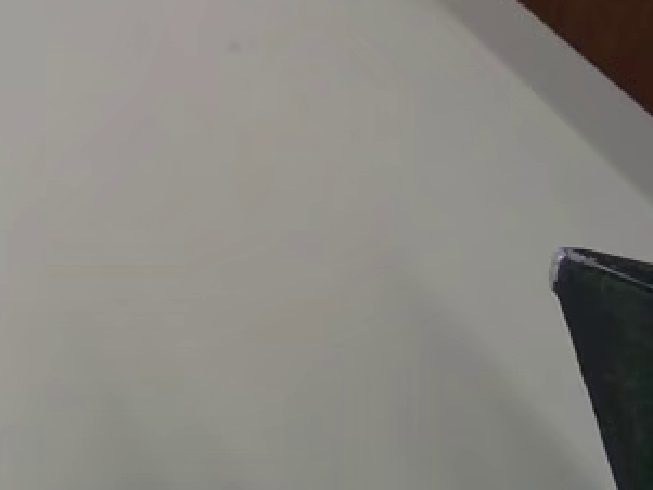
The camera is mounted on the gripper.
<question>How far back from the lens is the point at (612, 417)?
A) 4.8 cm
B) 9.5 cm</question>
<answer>B)</answer>
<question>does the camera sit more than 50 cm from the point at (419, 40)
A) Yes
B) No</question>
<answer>B)</answer>
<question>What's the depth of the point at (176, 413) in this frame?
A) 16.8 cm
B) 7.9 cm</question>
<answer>A)</answer>
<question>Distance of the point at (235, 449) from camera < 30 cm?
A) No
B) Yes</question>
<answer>B)</answer>
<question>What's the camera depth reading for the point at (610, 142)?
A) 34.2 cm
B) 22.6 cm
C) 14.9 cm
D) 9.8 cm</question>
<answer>B)</answer>
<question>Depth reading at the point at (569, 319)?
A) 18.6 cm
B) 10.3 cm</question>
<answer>B)</answer>
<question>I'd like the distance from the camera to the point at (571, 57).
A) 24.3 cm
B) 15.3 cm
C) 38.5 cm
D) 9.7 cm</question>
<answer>A)</answer>
